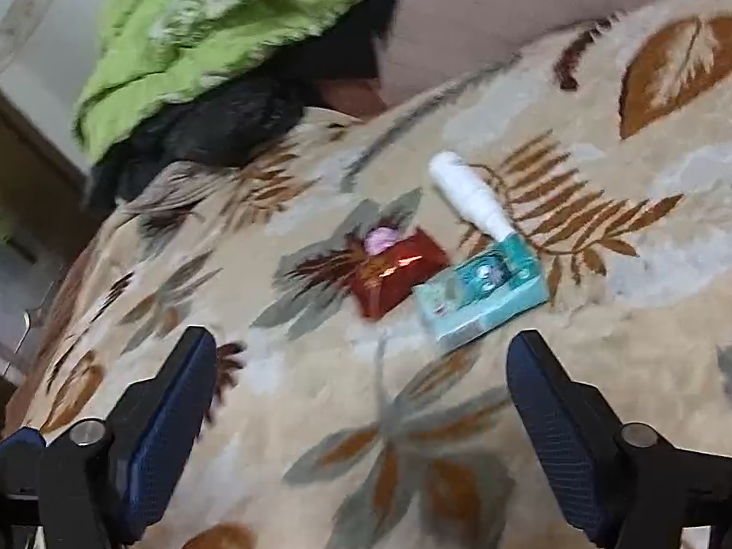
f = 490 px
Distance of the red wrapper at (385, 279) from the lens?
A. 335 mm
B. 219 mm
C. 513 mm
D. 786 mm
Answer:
A
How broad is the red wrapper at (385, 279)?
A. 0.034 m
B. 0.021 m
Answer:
A
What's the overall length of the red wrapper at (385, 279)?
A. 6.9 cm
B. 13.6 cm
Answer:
A
